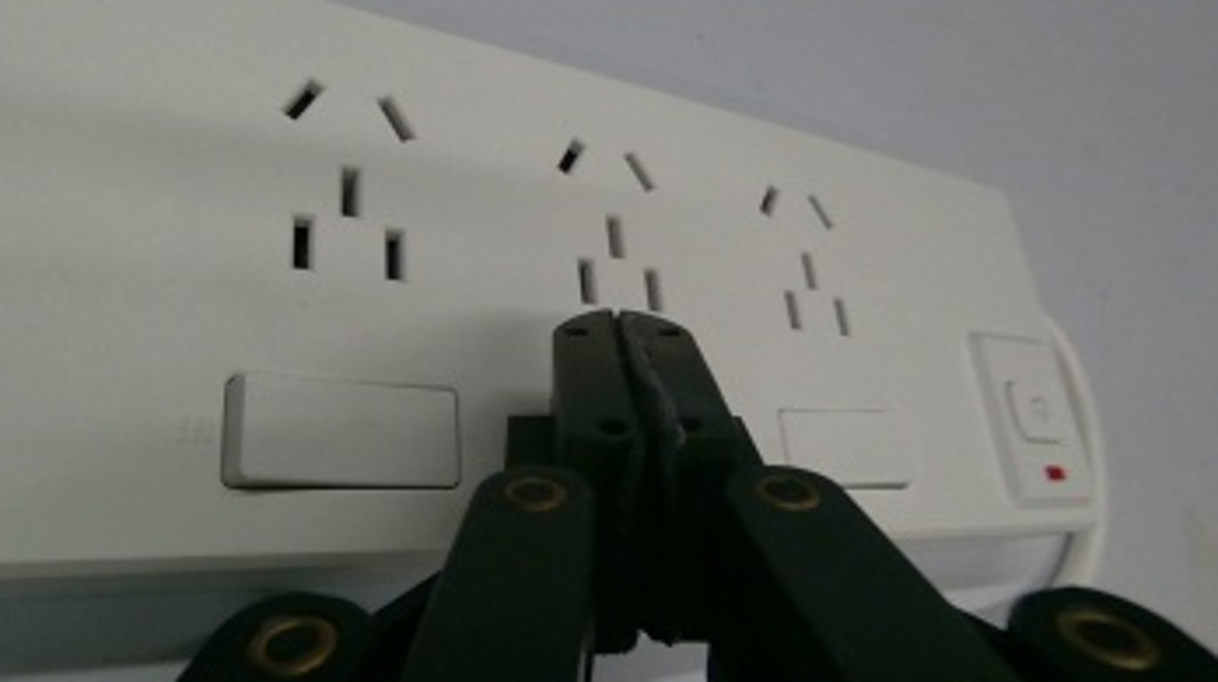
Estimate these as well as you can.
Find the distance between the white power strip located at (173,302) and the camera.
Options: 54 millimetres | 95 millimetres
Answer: 95 millimetres
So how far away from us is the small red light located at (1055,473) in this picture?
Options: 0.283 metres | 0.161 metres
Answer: 0.161 metres
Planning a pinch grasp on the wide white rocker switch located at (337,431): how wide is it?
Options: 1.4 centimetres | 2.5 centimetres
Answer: 1.4 centimetres
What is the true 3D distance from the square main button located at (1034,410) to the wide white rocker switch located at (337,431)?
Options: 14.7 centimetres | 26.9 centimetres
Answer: 14.7 centimetres
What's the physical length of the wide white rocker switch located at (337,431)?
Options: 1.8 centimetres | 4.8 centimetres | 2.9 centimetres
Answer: 2.9 centimetres
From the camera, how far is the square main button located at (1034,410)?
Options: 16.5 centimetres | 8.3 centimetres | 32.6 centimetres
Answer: 16.5 centimetres
